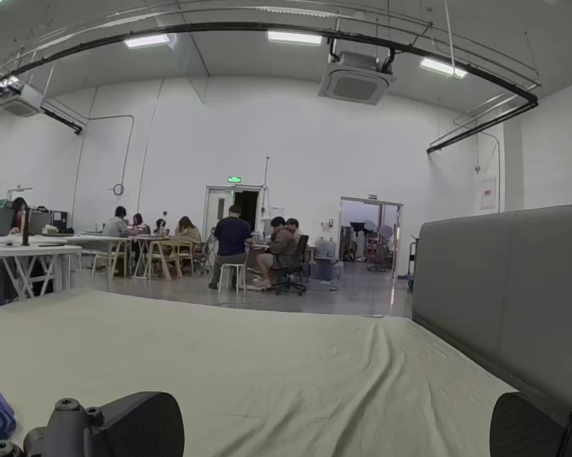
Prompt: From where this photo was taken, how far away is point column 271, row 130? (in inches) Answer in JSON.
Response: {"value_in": 292.8}

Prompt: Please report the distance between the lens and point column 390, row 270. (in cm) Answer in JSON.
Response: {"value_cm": 769.3}

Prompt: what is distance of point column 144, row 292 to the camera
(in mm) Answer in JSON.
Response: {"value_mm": 3701}

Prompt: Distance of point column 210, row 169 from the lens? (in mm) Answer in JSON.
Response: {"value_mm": 7376}

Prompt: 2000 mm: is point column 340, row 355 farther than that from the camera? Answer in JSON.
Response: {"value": false}

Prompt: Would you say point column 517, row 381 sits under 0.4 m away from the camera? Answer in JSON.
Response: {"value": false}

